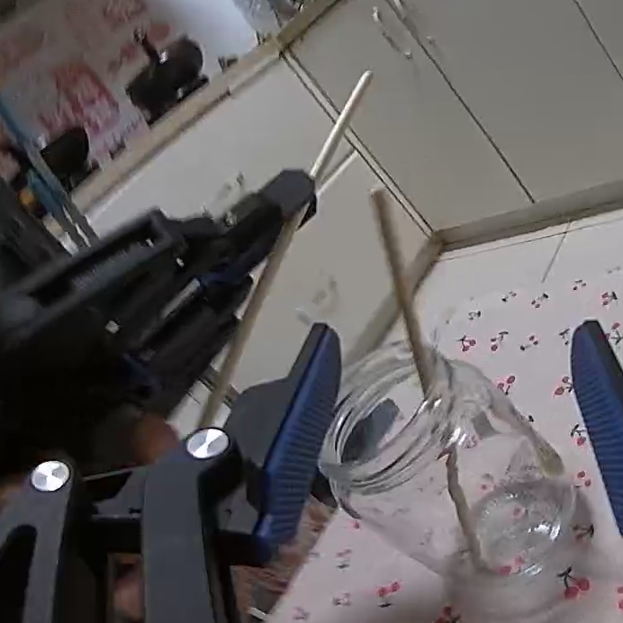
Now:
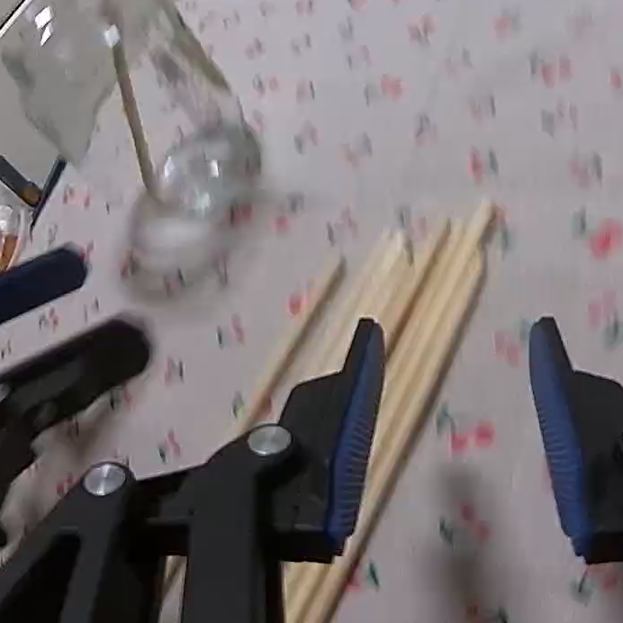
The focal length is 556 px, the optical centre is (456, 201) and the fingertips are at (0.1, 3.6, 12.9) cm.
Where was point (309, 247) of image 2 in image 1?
out of view
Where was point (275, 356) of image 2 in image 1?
out of view
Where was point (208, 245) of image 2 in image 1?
[540, 613]
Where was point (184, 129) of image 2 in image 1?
[494, 476]
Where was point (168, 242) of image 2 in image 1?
[494, 605]
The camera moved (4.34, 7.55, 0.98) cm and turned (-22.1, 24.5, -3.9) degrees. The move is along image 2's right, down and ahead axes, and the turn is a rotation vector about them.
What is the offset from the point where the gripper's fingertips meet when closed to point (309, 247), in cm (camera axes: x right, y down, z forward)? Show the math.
Match in image 1: out of view, so can't triangulate
Depth ~ 21.5 cm
Right of the camera ~ -5.9 cm
Down from the camera ~ 1.8 cm
From the fingertips = (right, down, depth) - fingertips = (-5.9, 1.8, 21.5) - (0.1, 3.6, 12.9) = (-6.0, -1.8, 8.6) cm
Is that point where the fingertips would close? no
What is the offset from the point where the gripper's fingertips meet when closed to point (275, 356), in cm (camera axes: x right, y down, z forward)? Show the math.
Match in image 1: out of view, so can't triangulate
Depth ~ 19.0 cm
Right of the camera ~ -6.6 cm
Down from the camera ~ 5.6 cm
From the fingertips = (right, down, depth) - fingertips = (-6.6, 5.6, 19.0) - (0.1, 3.6, 12.9) = (-6.7, 2.0, 6.1) cm
Is that point where the fingertips would close? no
